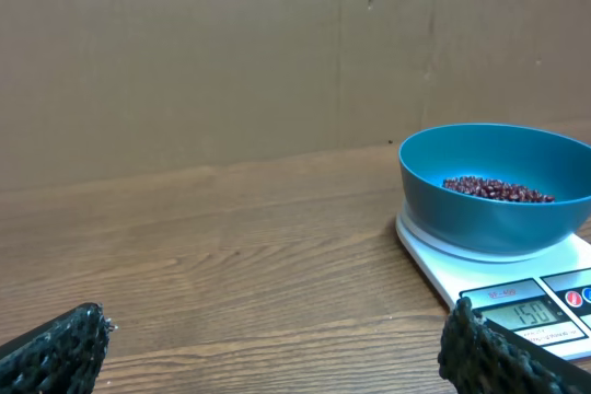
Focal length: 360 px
Please identify which of the blue bowl seen at (518, 154) and the display seen at (528, 313) is closest to the gripper fingertips. display
